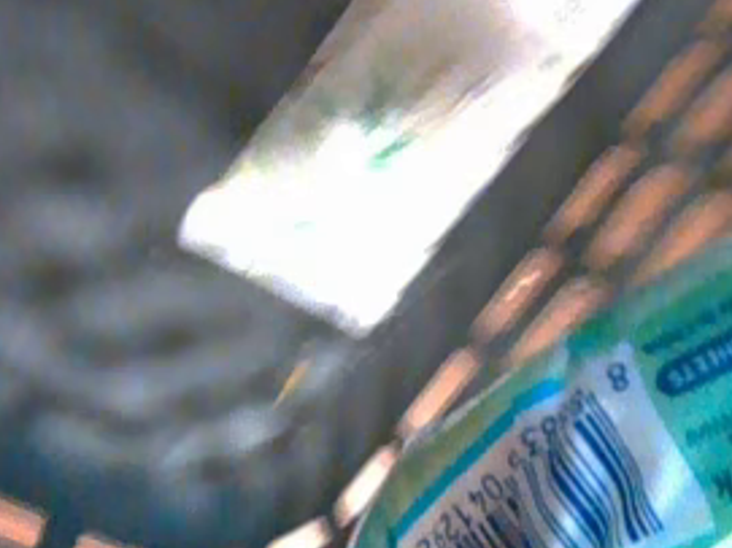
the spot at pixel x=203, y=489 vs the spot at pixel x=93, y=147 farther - the spot at pixel x=203, y=489
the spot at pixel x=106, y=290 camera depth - 24 centimetres
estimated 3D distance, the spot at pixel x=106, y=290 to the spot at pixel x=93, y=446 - 5 centimetres
